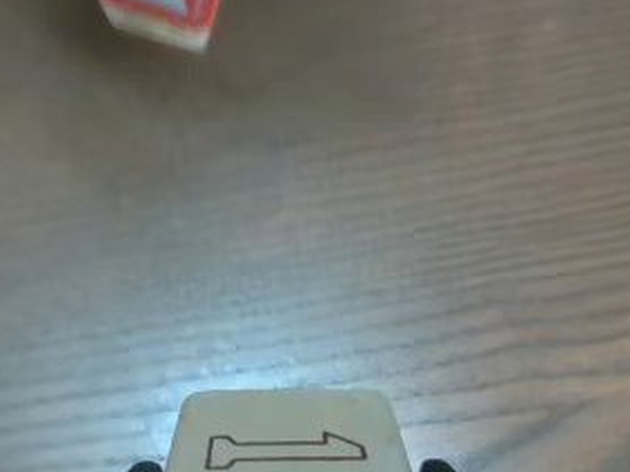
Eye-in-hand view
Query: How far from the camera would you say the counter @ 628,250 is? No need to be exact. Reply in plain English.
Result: Around 25 centimetres.
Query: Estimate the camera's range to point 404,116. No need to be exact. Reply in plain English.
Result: 23 centimetres from the camera.
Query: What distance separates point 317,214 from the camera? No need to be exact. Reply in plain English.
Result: Close to 23 centimetres.
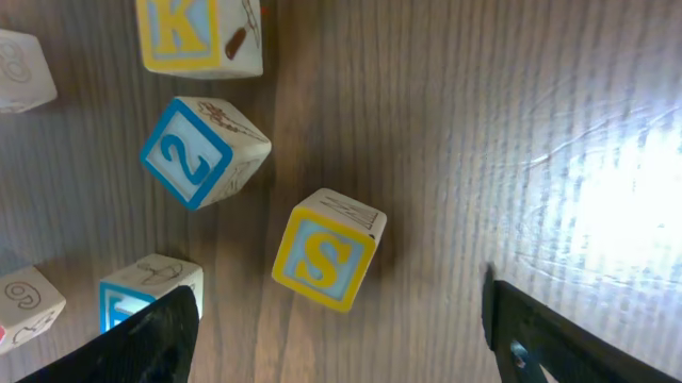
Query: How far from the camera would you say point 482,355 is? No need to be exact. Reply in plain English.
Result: Around 14 centimetres.
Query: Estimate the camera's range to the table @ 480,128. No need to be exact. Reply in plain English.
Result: 12 centimetres from the camera.
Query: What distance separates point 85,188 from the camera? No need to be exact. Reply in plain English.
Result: Close to 18 centimetres.
